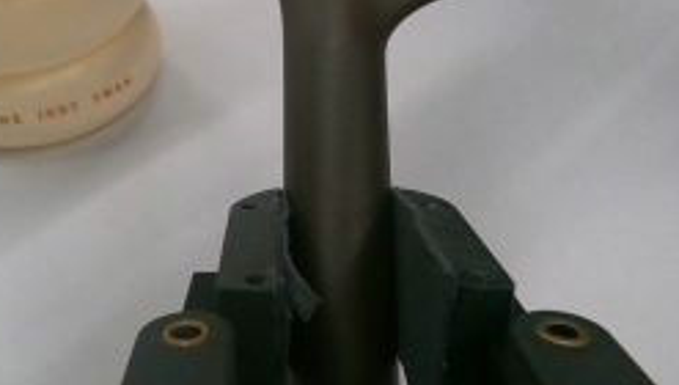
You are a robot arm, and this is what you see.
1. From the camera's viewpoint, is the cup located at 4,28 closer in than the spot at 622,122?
Yes.
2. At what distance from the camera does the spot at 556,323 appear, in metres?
0.075 metres, roughly.
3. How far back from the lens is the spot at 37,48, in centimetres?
About 19.0 centimetres.
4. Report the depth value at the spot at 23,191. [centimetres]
20.6 centimetres from the camera.
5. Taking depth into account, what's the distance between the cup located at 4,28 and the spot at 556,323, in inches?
I get 7.2 inches.
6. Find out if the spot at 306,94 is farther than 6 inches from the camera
No.
